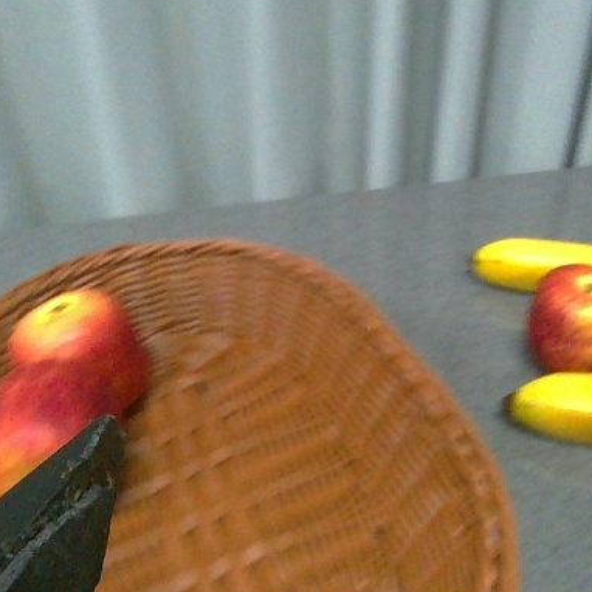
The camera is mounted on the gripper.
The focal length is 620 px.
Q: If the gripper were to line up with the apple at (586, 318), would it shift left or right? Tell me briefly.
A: The apple at (586, 318) is positioned to the gripper's right.
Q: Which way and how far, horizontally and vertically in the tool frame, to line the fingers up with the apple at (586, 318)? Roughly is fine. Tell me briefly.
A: Move 15 cm to the right and 12 cm down.
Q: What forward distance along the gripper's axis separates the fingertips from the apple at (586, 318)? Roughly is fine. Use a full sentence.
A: Projected onto the approach axis, the distance from the fingertips to the apple at (586, 318) comes to 23 cm.
